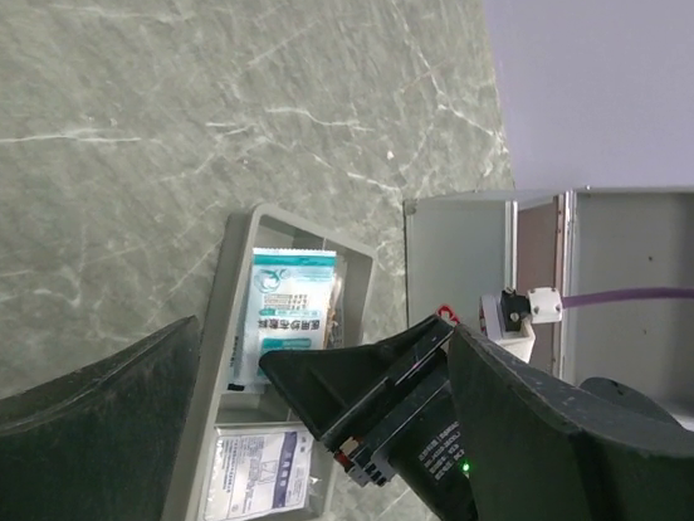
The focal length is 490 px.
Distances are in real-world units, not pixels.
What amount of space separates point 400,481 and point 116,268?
411mm

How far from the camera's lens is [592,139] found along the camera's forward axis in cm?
64.8

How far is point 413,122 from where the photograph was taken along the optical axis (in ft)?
1.702

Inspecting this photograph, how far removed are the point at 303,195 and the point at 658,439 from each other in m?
0.356

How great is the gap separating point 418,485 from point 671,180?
22.07 inches

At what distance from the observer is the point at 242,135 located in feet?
1.154

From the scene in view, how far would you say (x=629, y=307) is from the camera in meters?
0.571

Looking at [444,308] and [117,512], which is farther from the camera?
[444,308]

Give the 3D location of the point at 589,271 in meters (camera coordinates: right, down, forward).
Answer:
(0.294, 0.013, 0.597)

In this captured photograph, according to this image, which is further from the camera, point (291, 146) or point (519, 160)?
point (519, 160)

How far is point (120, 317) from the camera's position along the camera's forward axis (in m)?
0.292

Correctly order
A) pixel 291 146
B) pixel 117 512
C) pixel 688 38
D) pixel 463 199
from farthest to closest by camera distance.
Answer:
pixel 688 38, pixel 463 199, pixel 291 146, pixel 117 512

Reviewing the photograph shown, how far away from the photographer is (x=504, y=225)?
1.457ft

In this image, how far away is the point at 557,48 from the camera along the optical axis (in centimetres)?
60.9

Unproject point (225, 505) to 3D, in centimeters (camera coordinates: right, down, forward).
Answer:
(-8.4, 16.9, 33.2)

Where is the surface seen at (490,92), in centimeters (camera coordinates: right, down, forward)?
(19.0, -22.2, 65.6)

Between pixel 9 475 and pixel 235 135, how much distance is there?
0.309 meters

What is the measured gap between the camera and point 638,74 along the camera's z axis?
578 mm

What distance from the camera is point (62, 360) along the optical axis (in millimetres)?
268

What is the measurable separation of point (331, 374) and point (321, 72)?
0.250 meters

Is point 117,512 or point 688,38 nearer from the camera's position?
point 117,512

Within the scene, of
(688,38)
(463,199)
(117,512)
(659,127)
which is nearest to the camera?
(117,512)

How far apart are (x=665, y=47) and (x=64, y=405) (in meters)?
0.668
